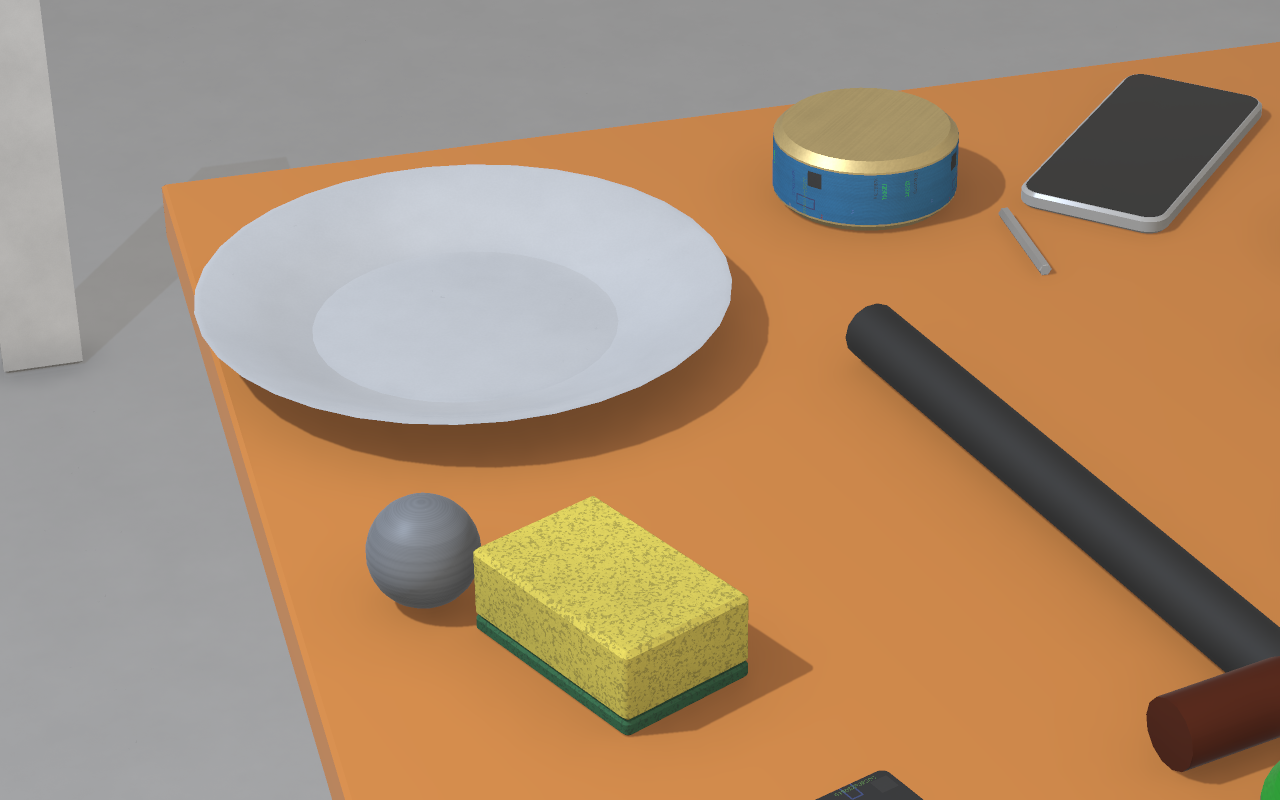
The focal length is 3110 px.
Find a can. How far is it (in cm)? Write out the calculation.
Position in the image: (865, 158)
Edge pixels: (773, 157), (957, 161)
Span in the image = √((957 - 773)² + (161 - 157)²) = 184 px
Physical span ≈ 8.3 cm
Distance from the camera = focal length · physical span / span in the image = 3110 · 8.3 / 184 = 140.3 cm
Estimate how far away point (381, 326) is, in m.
1.330
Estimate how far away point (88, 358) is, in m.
2.766
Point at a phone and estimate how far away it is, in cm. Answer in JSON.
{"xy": [1142, 153], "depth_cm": 145.3}
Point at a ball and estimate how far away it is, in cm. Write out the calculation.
Position in the image: (422, 550)
Edge pixels: (409, 606), (434, 494)
Span in the image = √((434 - 409)² + (606 - 494)²) = 115 px
Physical span ≈ 4.2 cm
Distance from the camera = focal length · physical span / span in the image = 3110 · 4.2 / 115 = 113.6 cm
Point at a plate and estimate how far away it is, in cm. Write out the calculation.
Position in the image: (462, 294)
Edge pixels: (194, 310), (731, 278)
Span in the image = √((731 - 194)² + (310 - 278)²) = 538 px
Physical span ≈ 22.7 cm
Distance from the camera = focal length · physical span / span in the image = 3110 · 22.7 / 538 = 131.2 cm
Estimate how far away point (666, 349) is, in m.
1.285
